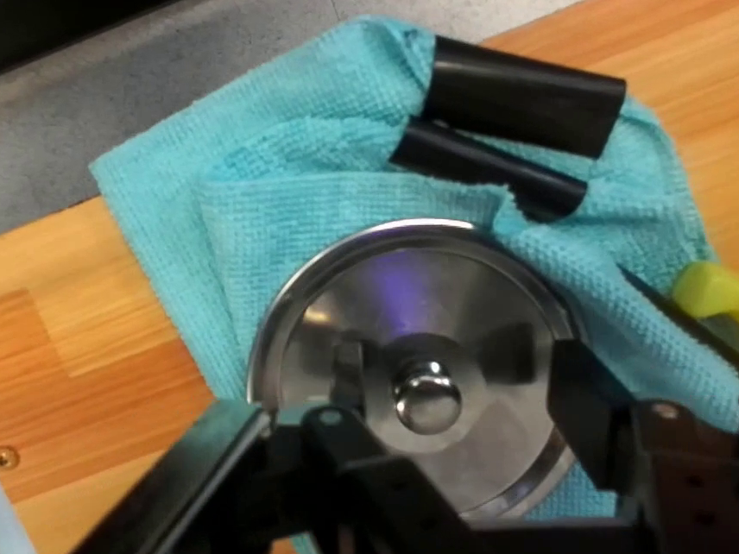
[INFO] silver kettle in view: no
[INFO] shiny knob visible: yes
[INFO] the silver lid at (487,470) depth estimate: 18.9 cm
